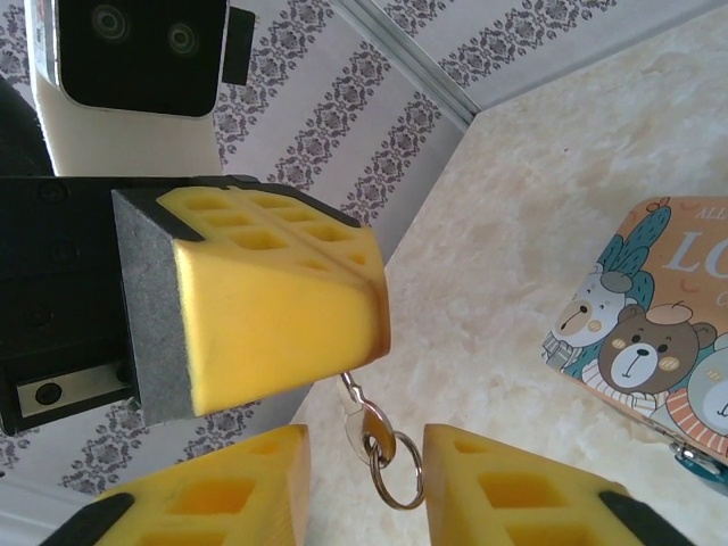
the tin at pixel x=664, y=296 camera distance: 0.240 meters.
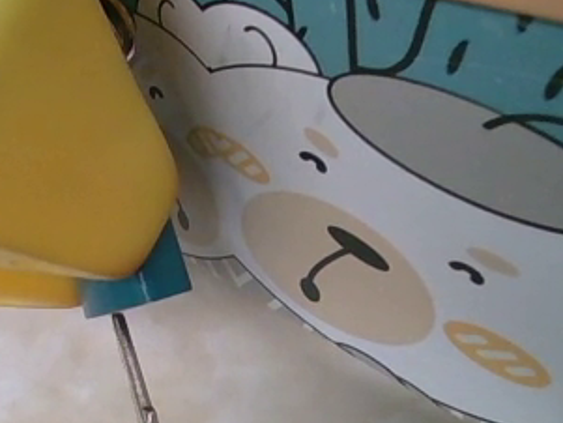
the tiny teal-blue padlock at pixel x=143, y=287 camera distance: 0.092 meters.
